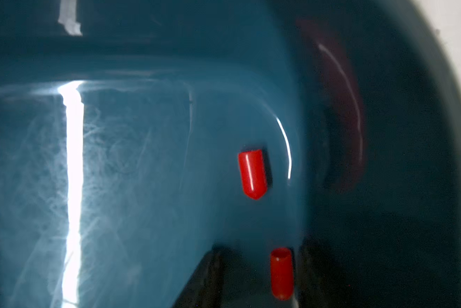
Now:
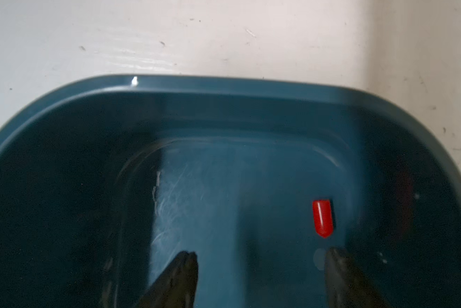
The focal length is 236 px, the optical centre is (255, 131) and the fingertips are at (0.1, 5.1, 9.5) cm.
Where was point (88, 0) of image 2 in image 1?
out of view
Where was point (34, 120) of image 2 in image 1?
out of view
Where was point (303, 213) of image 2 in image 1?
[229, 173]
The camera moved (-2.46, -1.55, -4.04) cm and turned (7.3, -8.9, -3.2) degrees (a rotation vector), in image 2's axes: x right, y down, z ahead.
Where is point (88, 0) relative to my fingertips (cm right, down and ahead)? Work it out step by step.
In image 1: out of view, so can't triangulate
Estimated depth ≈ 14.1 cm
Right of the camera ≈ -10.1 cm
Down from the camera ≈ -7.3 cm
Offset = (right, down, depth) - fingertips = (-10.1, -7.3, 14.1) - (0.1, 5.1, 9.5) = (-10.2, -12.4, 4.6) cm
Would closing now pinch that exact spot? no
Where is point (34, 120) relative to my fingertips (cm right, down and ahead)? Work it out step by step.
In image 1: out of view, so can't triangulate
Estimated depth ≈ 8.1 cm
Right of the camera = (x - centre x) · depth / focal length = (34 - 255) · 8.1 / 236 = -7.6 cm
Down from the camera = (y - centre y) · depth / focal length = (120 - 131) · 8.1 / 236 = -0.4 cm
Offset = (right, down, depth) - fingertips = (-7.6, -0.4, 8.1) - (0.1, 5.1, 9.5) = (-7.7, -5.5, -1.4) cm
Would closing now pinch that exact spot? no
